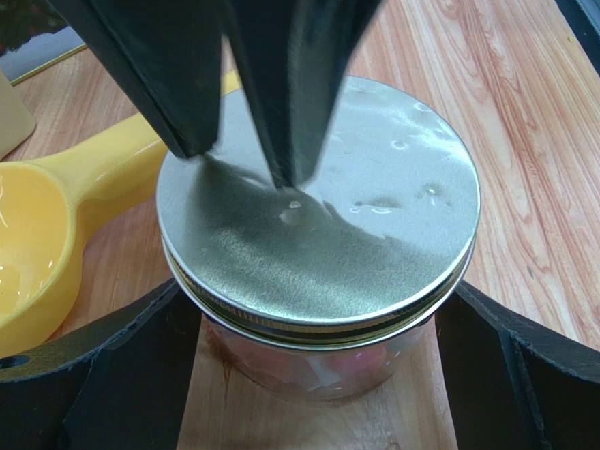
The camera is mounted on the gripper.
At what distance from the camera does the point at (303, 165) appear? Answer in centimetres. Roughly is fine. 9 centimetres
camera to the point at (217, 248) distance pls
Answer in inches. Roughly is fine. 4 inches
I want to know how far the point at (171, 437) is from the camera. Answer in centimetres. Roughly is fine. 12 centimetres
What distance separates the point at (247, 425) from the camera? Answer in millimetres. 142 millimetres
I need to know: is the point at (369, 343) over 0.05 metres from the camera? yes
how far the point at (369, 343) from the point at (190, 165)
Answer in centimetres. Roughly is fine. 6 centimetres
